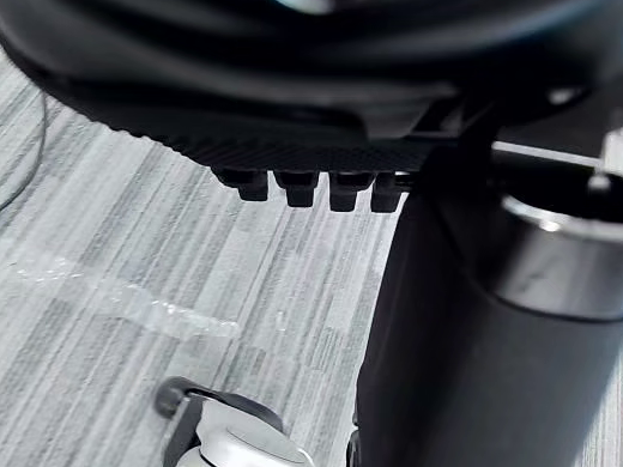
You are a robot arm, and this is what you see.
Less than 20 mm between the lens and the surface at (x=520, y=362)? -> No
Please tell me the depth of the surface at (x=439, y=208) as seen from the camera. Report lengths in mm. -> 46 mm
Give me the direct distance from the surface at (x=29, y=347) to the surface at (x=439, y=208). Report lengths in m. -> 0.658 m
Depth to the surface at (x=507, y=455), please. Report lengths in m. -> 0.045 m
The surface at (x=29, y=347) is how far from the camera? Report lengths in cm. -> 52.5 cm
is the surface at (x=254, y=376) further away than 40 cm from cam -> Yes
